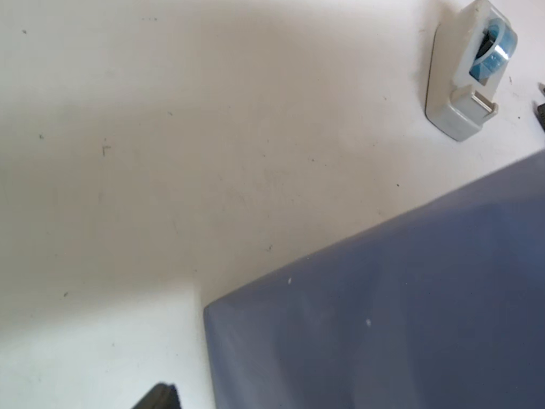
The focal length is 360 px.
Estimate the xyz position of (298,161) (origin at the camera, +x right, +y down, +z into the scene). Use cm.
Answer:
(2.0, -2.9, 25.5)

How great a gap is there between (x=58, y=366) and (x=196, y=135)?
5.20 inches

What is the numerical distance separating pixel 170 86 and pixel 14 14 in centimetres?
8.2

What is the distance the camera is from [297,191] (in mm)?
249

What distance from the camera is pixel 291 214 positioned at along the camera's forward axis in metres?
0.24

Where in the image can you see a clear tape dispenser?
[469, 73]

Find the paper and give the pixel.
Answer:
(530, 324)

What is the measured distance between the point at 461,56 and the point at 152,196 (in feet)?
0.91

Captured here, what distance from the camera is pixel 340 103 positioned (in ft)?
0.92

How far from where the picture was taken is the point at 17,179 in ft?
0.64

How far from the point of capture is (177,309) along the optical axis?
0.678ft

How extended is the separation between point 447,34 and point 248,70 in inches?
8.33

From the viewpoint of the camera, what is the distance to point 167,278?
20.8cm

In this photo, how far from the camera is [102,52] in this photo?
222 mm

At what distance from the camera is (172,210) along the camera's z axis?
0.22 metres

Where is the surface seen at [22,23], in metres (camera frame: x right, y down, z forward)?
(-0.132, -0.091, 0.211)

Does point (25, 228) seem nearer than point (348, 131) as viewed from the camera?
Yes

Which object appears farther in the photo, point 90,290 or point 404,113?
point 404,113

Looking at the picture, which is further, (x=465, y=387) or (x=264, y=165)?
(x=264, y=165)
